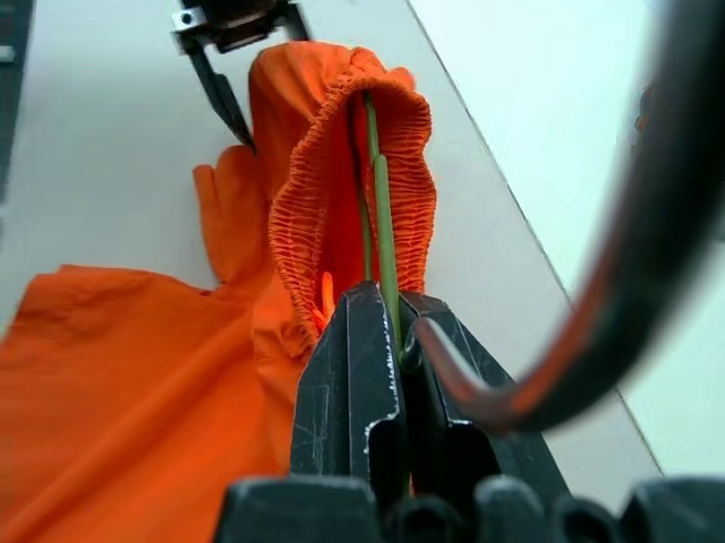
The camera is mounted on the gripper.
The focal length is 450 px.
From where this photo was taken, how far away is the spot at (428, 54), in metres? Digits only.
0.483
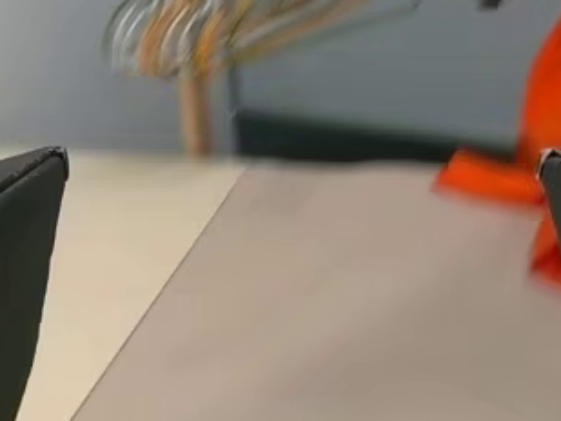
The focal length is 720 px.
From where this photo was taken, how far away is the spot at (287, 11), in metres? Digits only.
0.706
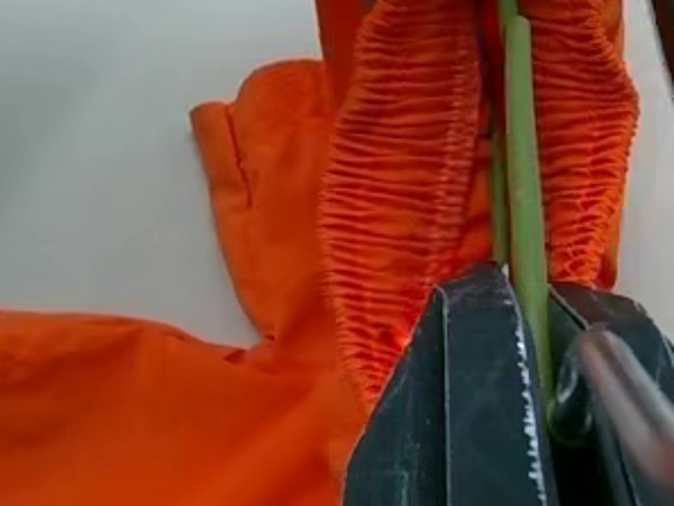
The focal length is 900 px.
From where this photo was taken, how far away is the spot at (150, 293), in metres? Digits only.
0.334
